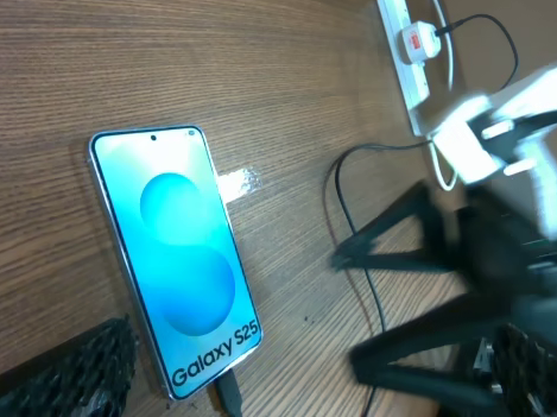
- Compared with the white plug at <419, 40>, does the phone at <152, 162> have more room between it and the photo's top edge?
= yes
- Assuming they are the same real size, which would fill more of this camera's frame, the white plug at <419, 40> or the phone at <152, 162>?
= the phone
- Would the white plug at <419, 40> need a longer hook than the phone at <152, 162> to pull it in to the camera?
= yes
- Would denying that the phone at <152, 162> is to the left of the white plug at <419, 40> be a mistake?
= yes
